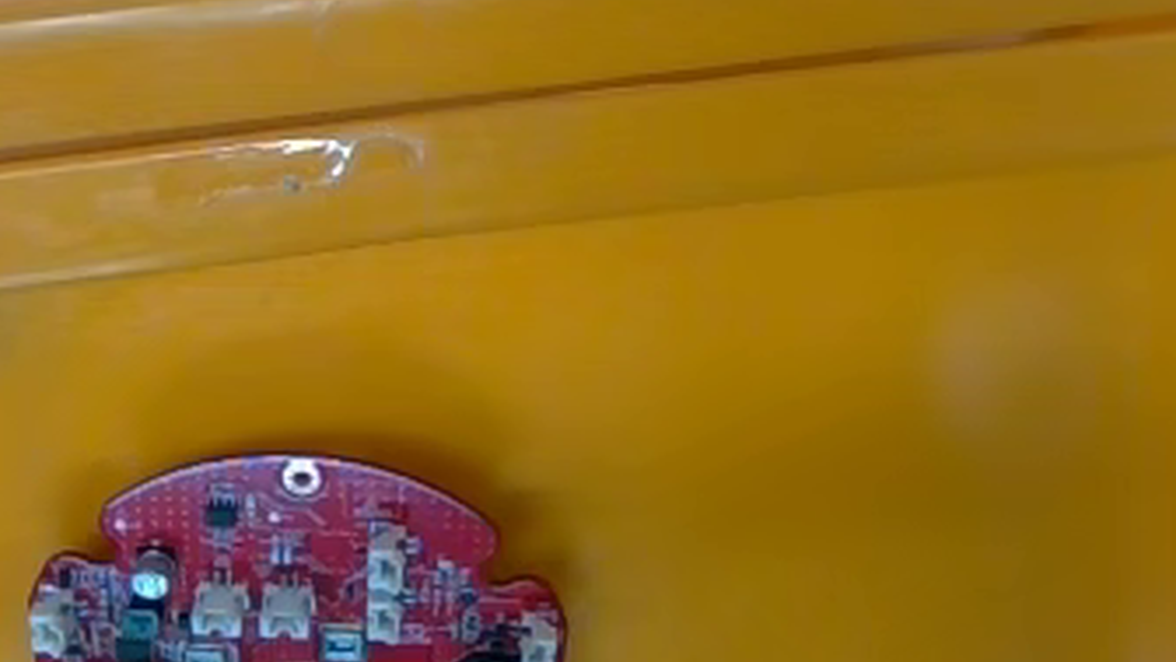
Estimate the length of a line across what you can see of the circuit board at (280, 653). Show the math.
True size ≈ 8.9 cm
Edge pixels: (36, 653), (561, 653)
Apparent size = 561 - 36 = 525 px
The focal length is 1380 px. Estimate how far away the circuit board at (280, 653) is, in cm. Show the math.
Distance = focal length · true size / apparent size = 1380 · 8.9 / 525 = 23.4 cm
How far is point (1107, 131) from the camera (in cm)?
16.0
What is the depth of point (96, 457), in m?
0.236
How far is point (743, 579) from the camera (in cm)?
25.1
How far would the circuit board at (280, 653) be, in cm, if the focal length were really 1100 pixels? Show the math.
Distance = focal length · true size / apparent size = 1100 · 8.9 / 525 = 18.6 cm
